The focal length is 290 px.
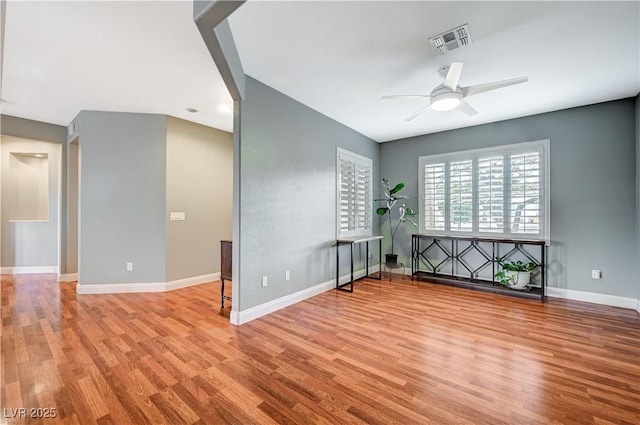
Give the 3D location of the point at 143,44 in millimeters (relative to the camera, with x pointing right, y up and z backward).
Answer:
(-1592, 1516, -2600)

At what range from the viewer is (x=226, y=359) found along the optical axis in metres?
2.43

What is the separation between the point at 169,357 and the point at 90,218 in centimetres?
302

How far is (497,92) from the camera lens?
358cm

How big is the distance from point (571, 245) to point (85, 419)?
5.53 metres

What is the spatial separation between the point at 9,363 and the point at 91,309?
131 cm

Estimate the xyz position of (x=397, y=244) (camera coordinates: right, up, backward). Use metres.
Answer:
(1.54, -0.64, -5.72)

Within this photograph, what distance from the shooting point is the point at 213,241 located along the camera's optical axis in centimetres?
514

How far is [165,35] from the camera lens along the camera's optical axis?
248 cm

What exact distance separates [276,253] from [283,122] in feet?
5.48

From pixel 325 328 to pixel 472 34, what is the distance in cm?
307

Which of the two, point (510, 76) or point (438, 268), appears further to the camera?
point (438, 268)

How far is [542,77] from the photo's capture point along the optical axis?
3160 millimetres

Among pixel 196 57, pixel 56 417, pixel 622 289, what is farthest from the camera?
pixel 622 289

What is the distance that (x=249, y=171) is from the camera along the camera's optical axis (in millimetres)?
3238

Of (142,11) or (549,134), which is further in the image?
(549,134)

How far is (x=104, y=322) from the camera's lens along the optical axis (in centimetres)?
319

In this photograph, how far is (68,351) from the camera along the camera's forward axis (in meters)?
2.54

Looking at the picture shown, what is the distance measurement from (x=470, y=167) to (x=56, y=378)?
222 inches

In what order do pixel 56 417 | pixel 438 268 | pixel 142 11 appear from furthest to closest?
pixel 438 268
pixel 142 11
pixel 56 417

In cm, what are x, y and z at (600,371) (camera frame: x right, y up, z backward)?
(218, -124, -224)

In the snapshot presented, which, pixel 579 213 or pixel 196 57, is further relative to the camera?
pixel 579 213

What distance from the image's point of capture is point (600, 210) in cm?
387
